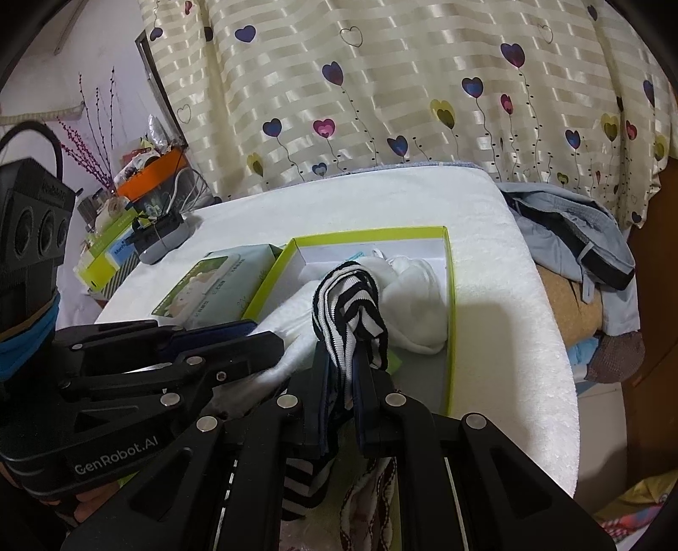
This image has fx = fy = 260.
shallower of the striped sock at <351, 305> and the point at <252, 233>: striped sock at <351, 305>
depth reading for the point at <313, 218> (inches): 13.9
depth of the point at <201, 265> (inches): 9.0
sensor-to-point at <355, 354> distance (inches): 4.2
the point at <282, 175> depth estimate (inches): 24.3
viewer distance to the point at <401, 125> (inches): 18.6
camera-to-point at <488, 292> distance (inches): 7.2
